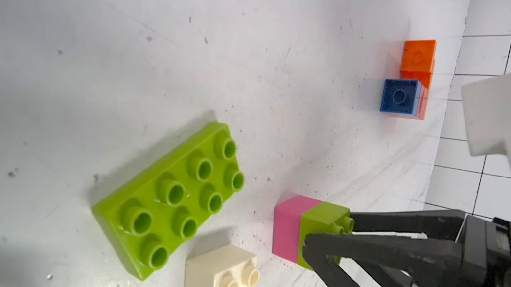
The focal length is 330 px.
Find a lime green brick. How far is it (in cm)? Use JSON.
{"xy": [155, 211], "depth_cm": 12.3}
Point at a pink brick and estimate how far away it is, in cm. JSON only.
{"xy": [289, 211], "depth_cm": 20.7}
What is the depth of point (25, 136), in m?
0.092
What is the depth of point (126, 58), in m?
0.111
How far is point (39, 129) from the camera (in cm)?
9.5
